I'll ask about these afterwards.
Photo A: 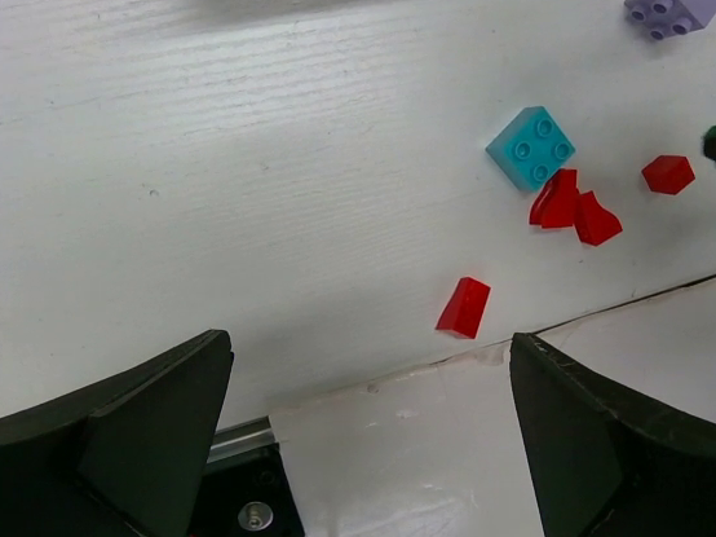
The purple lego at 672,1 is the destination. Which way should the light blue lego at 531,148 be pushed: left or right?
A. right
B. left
A

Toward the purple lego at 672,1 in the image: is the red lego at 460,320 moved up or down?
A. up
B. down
A

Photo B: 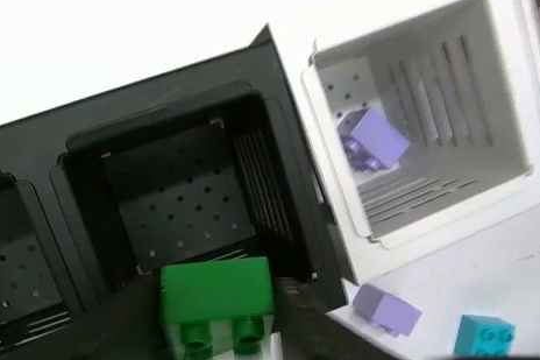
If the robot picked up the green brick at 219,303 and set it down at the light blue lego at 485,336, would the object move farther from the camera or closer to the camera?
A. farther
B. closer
A

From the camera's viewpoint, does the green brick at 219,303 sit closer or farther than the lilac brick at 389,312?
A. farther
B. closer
B

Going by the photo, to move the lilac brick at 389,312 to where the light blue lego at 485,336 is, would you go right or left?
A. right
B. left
A

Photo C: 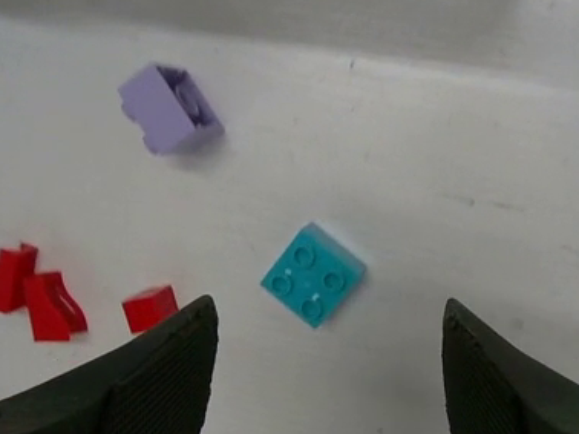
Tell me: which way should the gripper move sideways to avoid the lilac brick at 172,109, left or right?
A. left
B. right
B

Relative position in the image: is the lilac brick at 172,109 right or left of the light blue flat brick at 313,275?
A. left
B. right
A

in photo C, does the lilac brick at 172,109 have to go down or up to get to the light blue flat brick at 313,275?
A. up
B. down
B

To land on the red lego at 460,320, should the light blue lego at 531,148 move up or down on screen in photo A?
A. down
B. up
A

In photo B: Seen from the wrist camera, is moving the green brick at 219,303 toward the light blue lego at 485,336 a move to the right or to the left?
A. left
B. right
B

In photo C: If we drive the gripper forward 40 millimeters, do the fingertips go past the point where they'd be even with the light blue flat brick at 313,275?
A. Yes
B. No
B

